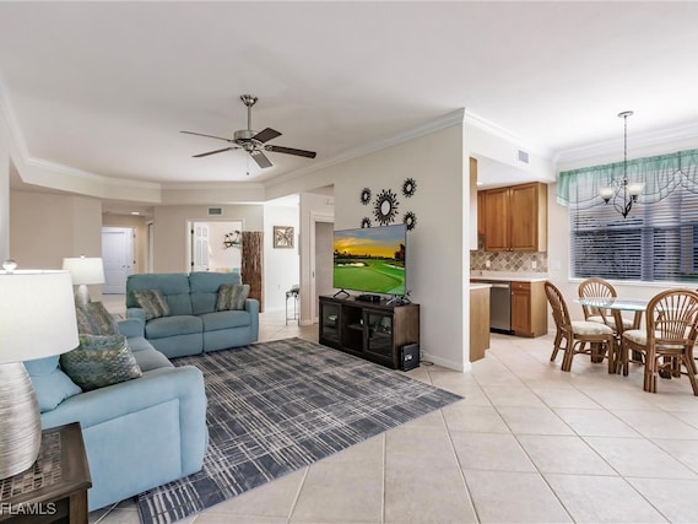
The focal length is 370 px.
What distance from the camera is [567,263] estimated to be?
17.5ft

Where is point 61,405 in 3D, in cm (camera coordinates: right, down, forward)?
(-130, 65, 172)

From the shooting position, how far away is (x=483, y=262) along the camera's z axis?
641 centimetres

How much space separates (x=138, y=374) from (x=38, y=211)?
671 centimetres

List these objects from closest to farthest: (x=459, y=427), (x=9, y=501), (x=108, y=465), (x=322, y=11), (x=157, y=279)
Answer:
(x=9, y=501), (x=108, y=465), (x=322, y=11), (x=459, y=427), (x=157, y=279)

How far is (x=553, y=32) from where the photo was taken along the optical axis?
7.79 feet

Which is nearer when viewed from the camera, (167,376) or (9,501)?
(9,501)

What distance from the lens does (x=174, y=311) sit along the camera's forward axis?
5.03 meters

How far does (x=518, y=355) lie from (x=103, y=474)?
13.8ft

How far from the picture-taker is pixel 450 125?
12.6 feet

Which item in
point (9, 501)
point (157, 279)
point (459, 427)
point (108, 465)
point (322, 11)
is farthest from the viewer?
point (157, 279)

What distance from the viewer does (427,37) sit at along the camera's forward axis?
8.06ft

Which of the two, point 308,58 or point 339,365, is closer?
point 308,58

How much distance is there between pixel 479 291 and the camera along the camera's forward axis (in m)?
4.19

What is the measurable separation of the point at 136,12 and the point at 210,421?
2.77 meters

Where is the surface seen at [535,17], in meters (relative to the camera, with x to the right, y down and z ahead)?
(1.16, -1.51, 2.22)

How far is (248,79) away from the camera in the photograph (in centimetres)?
308

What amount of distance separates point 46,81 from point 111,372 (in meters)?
2.76

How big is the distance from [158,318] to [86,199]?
13.4ft

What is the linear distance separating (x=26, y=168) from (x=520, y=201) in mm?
7391

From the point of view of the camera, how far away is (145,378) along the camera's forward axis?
200cm

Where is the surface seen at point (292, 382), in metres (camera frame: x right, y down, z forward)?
(-0.54, 1.18, 3.62)

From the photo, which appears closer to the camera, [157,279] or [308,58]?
[308,58]
